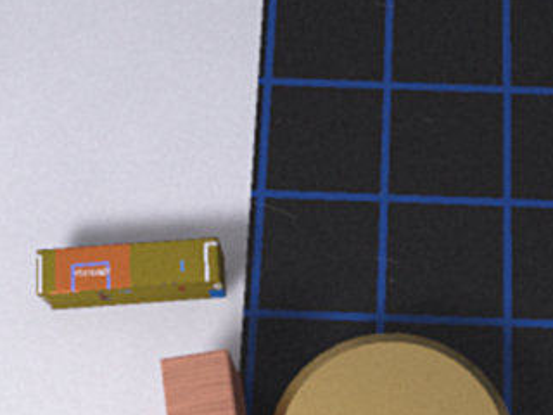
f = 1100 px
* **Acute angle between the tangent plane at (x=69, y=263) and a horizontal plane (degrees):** 0
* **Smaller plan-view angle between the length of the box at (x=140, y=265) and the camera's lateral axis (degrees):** 3
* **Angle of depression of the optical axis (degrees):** 70
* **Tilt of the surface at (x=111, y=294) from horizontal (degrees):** 89
